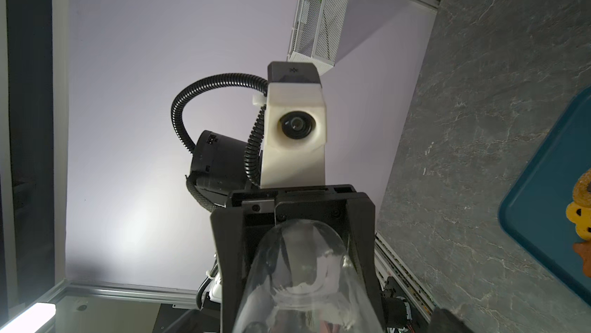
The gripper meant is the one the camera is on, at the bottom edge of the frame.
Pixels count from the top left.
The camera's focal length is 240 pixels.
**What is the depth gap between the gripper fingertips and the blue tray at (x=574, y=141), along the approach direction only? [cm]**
24.9

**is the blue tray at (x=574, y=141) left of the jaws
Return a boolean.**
false

